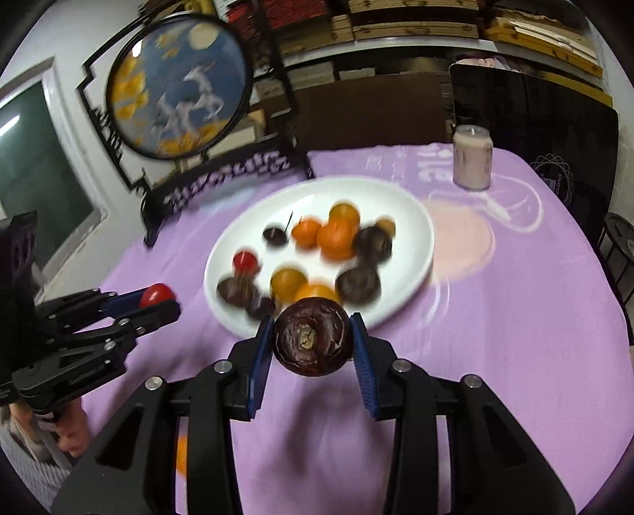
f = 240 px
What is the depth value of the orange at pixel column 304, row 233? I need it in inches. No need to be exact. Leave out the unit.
10

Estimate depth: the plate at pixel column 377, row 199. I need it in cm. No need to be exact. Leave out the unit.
30

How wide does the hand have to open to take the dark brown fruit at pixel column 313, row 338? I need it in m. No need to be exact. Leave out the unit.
0.04

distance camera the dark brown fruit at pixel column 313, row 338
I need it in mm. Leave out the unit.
106

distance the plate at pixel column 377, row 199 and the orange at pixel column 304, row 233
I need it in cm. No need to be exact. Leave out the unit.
11

